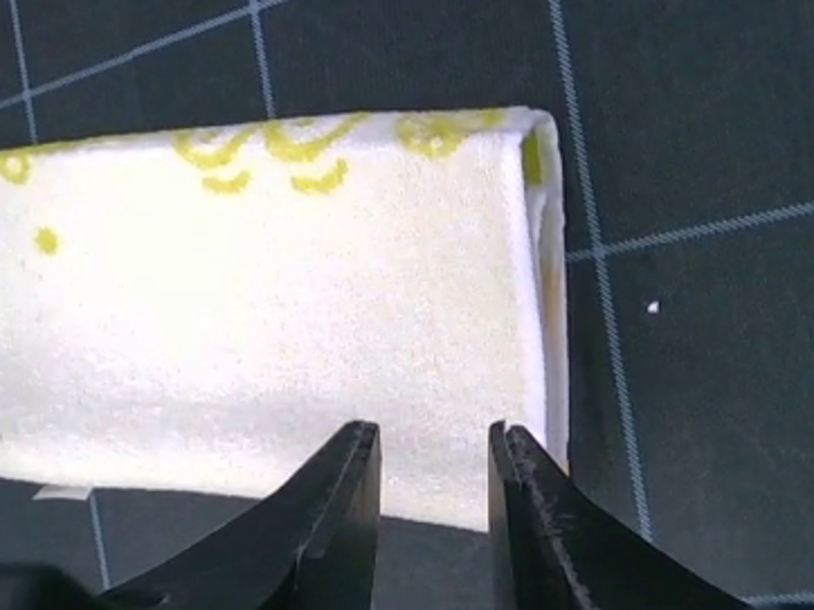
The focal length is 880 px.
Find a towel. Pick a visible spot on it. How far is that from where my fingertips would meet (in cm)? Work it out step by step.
Where the fingertips would meet: at (429, 447), depth ≈ 14.9 cm
Towel: at (169, 309), depth ≈ 30.5 cm
Forward = object depth − fingertip depth = 30.5 − 14.9 = 15.6 cm
Right of the fingertips ≈ -9.3 cm
Down from the fingertips ≈ -2.9 cm
Distance = √(forward² + right² + down²) = √(15.6² + (-9.3)² + (-2.9)²) = 18.4 cm
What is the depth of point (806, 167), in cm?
24.4
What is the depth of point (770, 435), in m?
0.250
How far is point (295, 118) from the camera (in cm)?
30.3
